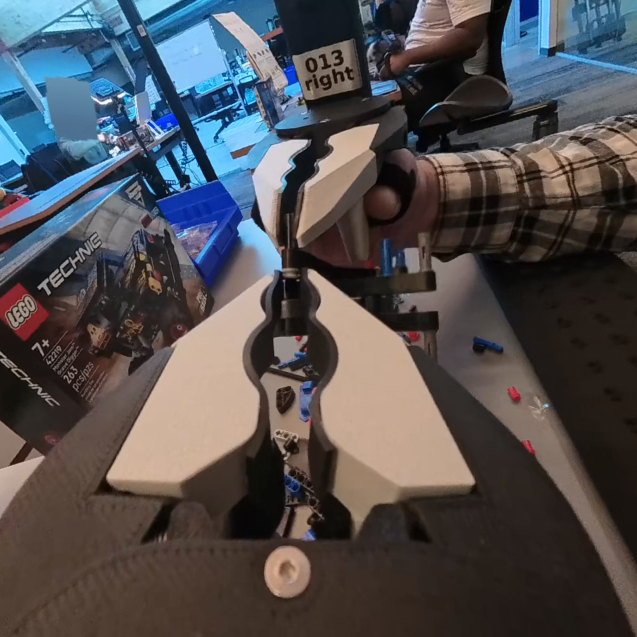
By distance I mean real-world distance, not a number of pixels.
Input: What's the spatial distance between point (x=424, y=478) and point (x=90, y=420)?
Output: 6.5cm
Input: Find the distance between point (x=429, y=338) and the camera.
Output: 19.4cm
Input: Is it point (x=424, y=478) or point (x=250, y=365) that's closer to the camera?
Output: point (x=424, y=478)
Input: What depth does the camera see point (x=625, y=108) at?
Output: 216.9cm
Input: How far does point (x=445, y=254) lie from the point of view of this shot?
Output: 34.4cm
